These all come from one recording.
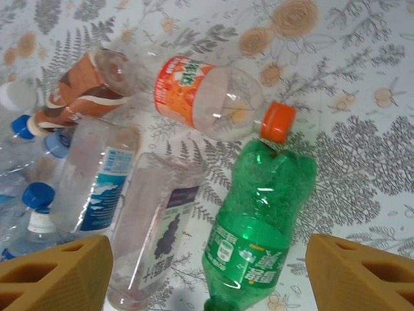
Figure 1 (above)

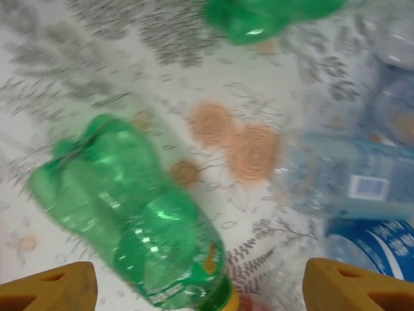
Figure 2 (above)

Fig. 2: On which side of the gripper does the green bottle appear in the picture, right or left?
Left
